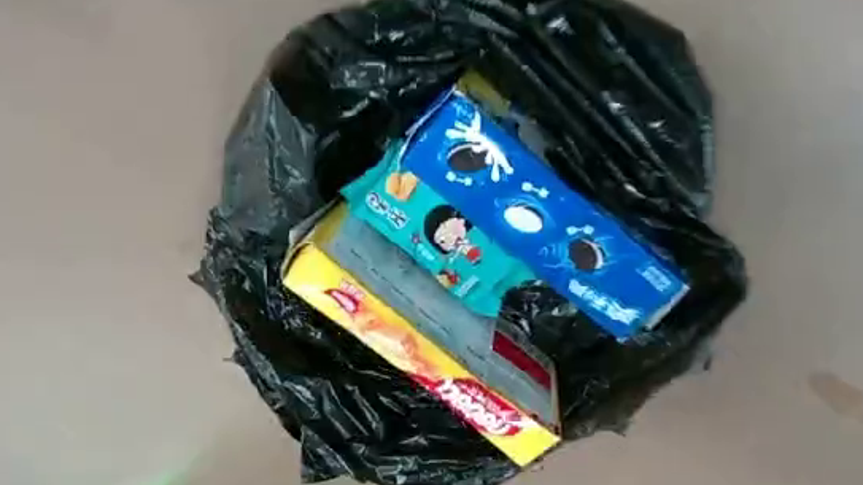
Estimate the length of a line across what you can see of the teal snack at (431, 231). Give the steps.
Real span ≈ 12.2 cm
Opposite edges: (369, 169), (501, 300)
Apparent span = √((501 - 369)² + (300 - 169)²) = 186 px
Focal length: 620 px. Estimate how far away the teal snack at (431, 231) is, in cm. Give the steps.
Depth = focal length · real span / apparent span = 620 · 12.2 / 186 = 40.7 cm
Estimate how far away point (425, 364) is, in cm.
36.8
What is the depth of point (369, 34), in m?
0.319
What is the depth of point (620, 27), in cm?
31.8
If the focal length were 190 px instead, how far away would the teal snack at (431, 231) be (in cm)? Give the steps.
Depth = focal length · real span / apparent span = 190 · 12.2 / 186 = 12.5 cm
